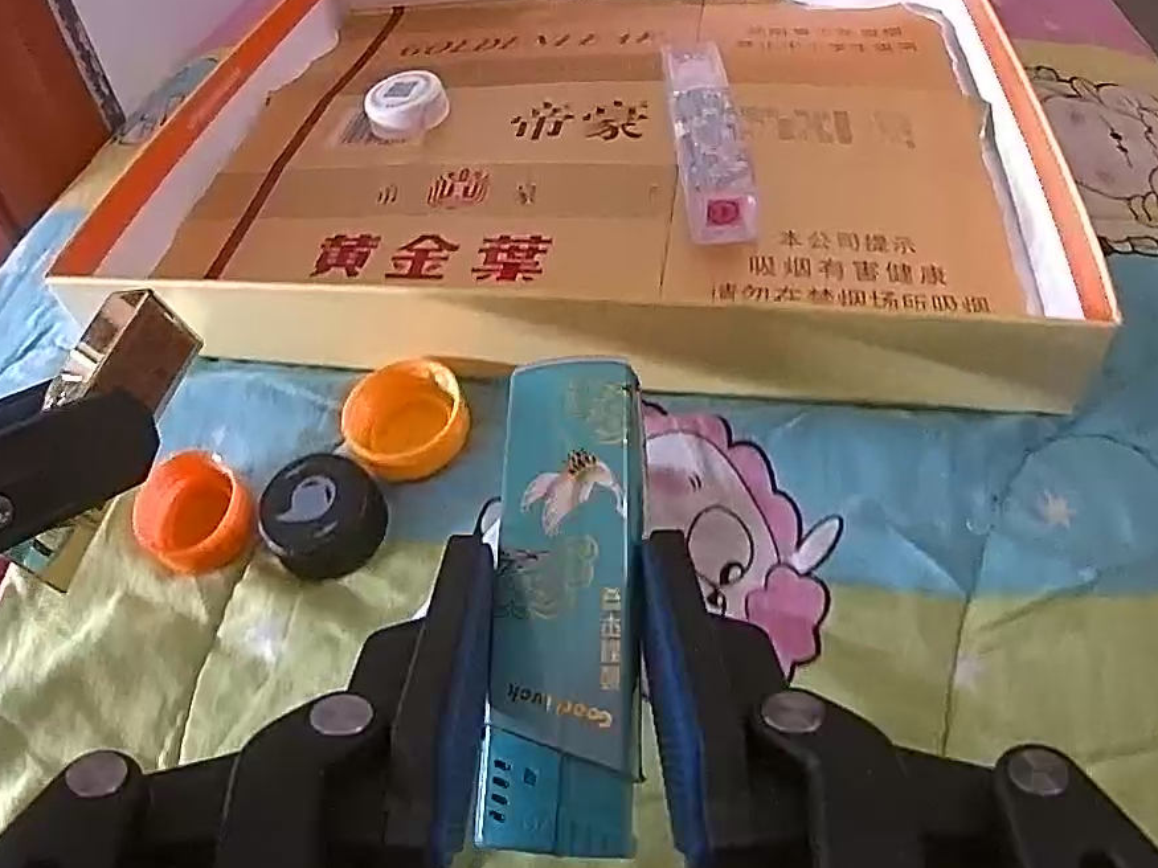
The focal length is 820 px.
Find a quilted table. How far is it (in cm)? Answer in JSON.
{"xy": [1043, 589], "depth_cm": 14.8}
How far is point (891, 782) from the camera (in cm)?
6.6
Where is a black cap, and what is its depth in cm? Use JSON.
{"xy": [322, 516], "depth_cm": 17.5}
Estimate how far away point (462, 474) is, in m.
0.191
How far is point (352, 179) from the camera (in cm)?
27.4
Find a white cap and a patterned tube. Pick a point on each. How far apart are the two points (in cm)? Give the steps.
White cap: pixel (405, 106), depth ≈ 27.7 cm
Patterned tube: pixel (706, 146), depth ≈ 22.8 cm
Difference across the image ≈ 10.2 cm
Depth difference = 27.7 - 22.8 = 4.9 cm
Total distance = sqrt(difference across the image^2 + depth difference^2) = sqrt(10.2^2 + 4.9^2) = 11.3 cm
